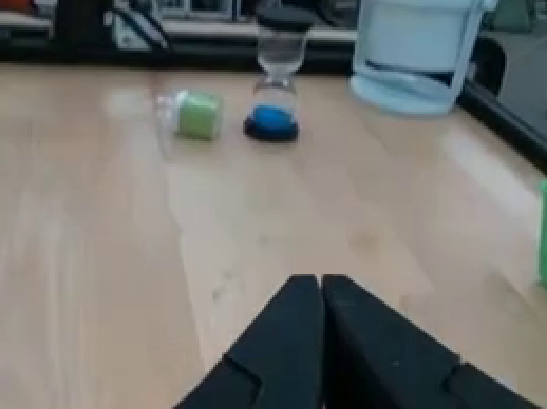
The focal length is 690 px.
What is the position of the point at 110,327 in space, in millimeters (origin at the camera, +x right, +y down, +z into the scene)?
(-78, 59, 329)

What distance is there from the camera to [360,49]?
66.2 cm

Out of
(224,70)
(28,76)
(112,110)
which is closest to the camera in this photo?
(112,110)

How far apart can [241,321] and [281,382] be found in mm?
280

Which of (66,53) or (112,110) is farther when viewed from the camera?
(66,53)

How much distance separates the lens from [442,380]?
70mm

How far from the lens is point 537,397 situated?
1.059ft

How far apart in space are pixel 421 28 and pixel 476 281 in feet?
0.923

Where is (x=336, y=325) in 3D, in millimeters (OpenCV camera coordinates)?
(8, 15, 87)

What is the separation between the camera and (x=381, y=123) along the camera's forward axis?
0.609 meters

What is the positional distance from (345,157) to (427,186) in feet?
0.224

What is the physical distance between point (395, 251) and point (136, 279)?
0.158m

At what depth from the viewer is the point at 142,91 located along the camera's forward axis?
613mm

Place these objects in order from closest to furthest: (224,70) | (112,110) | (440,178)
(440,178) < (112,110) < (224,70)

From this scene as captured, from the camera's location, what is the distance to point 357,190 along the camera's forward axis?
48.7cm

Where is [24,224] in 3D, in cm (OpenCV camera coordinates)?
(-14.6, 1.2, 39.8)

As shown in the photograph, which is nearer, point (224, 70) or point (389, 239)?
point (389, 239)

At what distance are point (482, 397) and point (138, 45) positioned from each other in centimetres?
64.2

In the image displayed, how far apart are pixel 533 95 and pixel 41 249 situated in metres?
3.037

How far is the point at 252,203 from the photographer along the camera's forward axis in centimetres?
45.3

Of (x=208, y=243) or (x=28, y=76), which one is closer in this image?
(x=208, y=243)

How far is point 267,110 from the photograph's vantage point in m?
0.546

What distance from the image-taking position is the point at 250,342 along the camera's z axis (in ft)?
0.261
